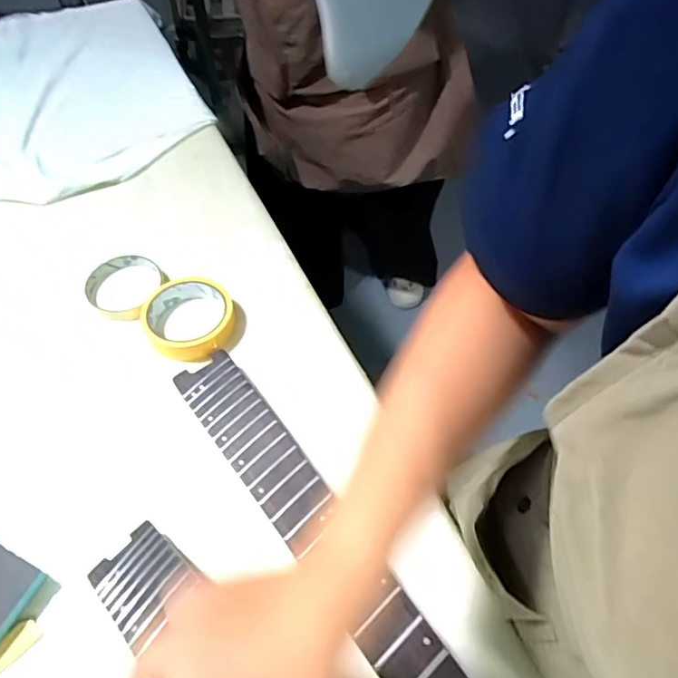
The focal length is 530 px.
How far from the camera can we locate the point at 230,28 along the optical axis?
6.722 ft

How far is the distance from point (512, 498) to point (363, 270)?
1201 mm

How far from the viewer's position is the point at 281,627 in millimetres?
239

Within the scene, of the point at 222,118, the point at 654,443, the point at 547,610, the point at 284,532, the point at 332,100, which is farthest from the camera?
the point at 222,118

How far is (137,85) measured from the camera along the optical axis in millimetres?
790

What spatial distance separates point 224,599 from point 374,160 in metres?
0.925

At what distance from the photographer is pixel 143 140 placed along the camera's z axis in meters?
0.731

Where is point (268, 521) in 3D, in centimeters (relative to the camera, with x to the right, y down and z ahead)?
(-5.5, 14.3, 41.1)

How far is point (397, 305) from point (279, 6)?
2.820 feet

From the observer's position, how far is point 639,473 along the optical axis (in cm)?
16.3

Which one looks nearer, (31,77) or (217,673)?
(217,673)

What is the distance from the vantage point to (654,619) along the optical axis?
0.164 m

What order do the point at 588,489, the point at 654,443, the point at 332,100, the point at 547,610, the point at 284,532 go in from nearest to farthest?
the point at 654,443
the point at 588,489
the point at 547,610
the point at 284,532
the point at 332,100

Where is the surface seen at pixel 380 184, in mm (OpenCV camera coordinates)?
(85, -317, 1085)

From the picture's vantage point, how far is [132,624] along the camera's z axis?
33.8cm

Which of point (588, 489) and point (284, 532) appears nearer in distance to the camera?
point (588, 489)

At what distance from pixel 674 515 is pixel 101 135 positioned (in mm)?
784

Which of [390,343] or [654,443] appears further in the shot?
[390,343]

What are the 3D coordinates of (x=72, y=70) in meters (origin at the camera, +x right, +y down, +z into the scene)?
(-0.397, -0.401, 0.789)

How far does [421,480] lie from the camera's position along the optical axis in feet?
0.960

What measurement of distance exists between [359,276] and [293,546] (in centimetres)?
120.2

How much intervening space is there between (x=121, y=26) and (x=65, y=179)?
387 mm

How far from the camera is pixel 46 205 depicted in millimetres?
659
